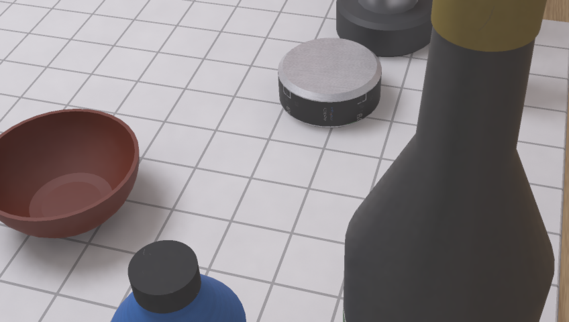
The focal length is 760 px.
From where the picture was taken, the can seen at (329, 82) is about 60.1 centimetres away.
The depth of the bowl seen at (66, 172) is 58.0 centimetres.
Between pixel (476, 1) and pixel (36, 131), the one that lies farther from the camera is pixel (36, 131).
